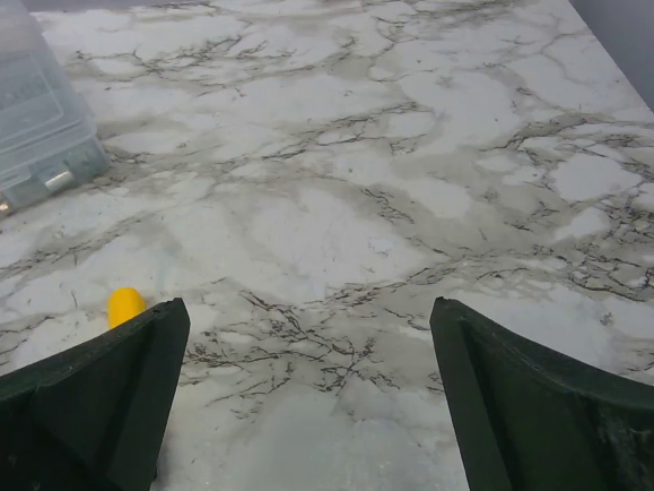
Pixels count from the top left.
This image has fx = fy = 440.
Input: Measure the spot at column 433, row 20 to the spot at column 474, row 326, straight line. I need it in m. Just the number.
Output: 0.380
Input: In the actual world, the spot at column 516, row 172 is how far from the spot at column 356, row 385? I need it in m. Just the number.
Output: 0.181
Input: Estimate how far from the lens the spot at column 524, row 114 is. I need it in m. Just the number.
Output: 0.330
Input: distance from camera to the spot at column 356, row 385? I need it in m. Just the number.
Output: 0.216
